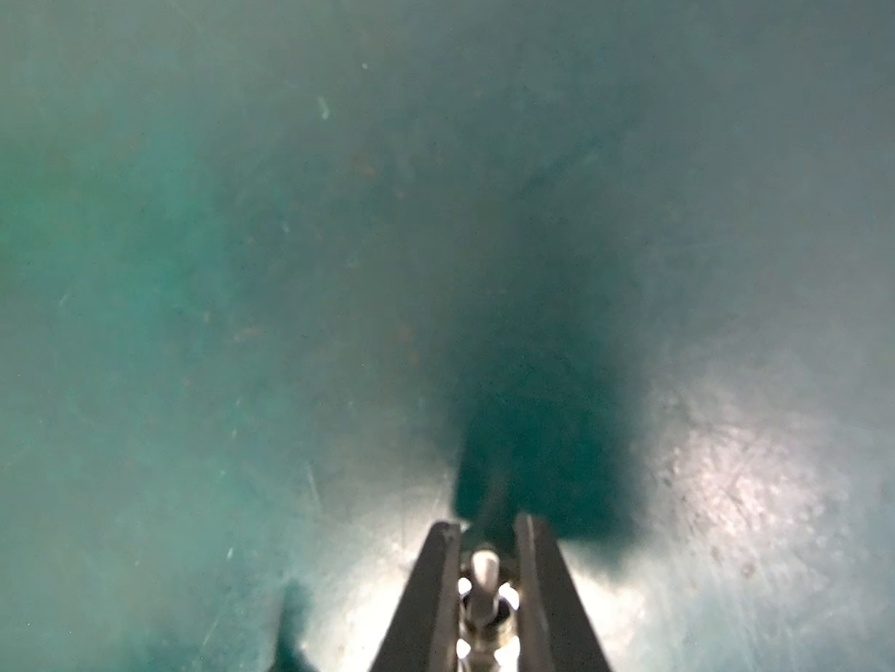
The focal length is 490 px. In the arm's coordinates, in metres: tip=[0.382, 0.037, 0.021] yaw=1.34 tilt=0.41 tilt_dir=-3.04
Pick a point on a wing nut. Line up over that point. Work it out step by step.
Wing nut: pixel (484, 581)
Where the gripper would land: (479, 568)
Offset right in the image ≈ 0.001 m
Offset up in the image ≈ 0.000 m
Image right, in the arm's axes = (cos(yaw), sin(yaw)) = (cos(1.34), sin(1.34)) = (0.229, 0.973)
Image up, in the arm's axes = (-sin(yaw), cos(yaw)) = (-0.973, 0.229)
Move = offset right · image right + offset up · image up = 0.001 · (0.229, 0.973) + 0.000 · (-0.973, 0.229) = (0.000, 0.001) m
Goal = tip + move = (0.382, 0.037) + (0.000, 0.001) = (0.382, 0.038) m
Length of the move = √(0.000² + 0.001²) = 0.001 m
Lined up already (within 0.02 m)? 0.001 < 0.02, so yes
